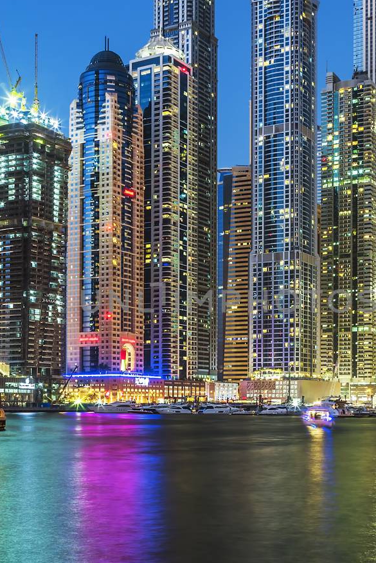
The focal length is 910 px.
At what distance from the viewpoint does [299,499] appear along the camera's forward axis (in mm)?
60341

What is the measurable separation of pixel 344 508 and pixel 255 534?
11.1 metres

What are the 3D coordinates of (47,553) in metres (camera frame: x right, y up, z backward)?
(-6.20, -12.06, -40.13)

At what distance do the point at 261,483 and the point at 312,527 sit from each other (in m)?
24.8

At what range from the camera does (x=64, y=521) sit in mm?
50049

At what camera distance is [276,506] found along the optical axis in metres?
56.5

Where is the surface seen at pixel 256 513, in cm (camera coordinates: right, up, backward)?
(410, -1391, -5358)

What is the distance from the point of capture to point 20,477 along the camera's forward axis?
7484 centimetres

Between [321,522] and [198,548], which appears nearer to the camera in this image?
[198,548]

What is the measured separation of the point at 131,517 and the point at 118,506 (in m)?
5.01

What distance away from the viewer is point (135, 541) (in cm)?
4328

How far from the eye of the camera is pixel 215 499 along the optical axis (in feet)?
198

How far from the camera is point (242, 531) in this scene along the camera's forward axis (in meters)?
46.6

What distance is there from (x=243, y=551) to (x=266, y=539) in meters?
3.80

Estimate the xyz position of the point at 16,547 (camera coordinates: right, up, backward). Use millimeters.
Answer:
(-7748, -12121, -41166)

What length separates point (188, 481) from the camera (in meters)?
73.2

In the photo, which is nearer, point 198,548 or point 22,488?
point 198,548

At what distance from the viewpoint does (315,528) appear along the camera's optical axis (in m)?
47.1

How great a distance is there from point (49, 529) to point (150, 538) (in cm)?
603

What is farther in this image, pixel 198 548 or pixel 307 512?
pixel 307 512

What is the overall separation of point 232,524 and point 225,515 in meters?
3.55

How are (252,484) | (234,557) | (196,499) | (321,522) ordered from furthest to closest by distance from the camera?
1. (252,484)
2. (196,499)
3. (321,522)
4. (234,557)

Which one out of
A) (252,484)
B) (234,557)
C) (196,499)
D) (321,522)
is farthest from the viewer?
(252,484)
